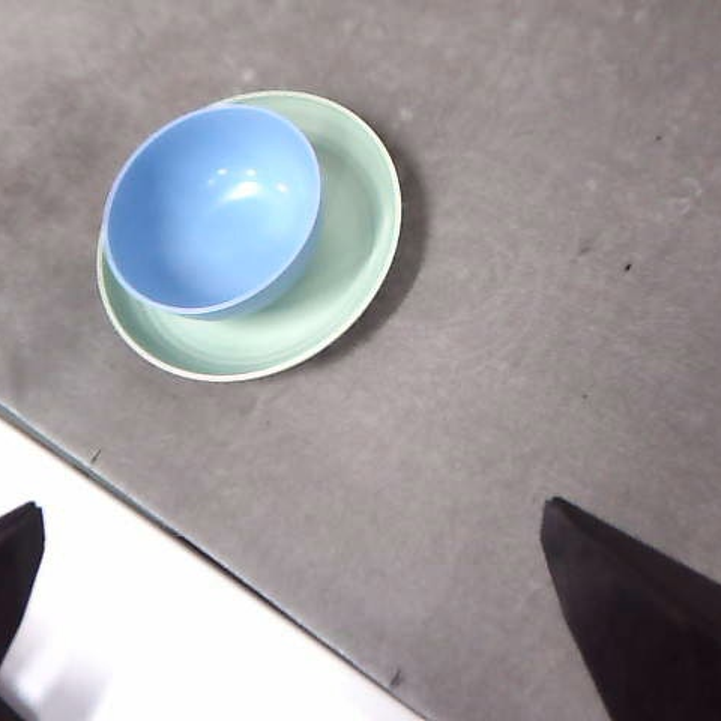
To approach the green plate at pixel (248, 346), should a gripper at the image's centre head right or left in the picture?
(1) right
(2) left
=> (2)
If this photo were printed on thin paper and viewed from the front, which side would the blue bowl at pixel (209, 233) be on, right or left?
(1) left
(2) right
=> (1)
